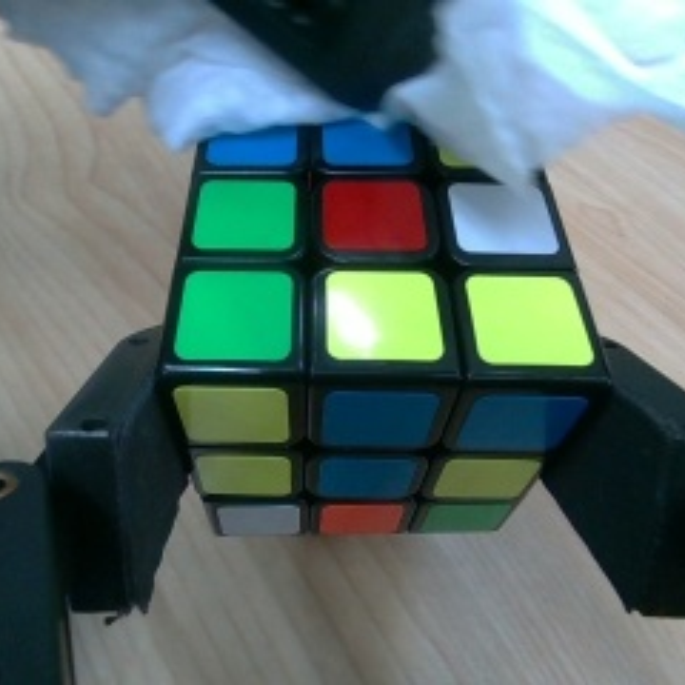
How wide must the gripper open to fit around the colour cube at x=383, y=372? Around 0.049 meters across.
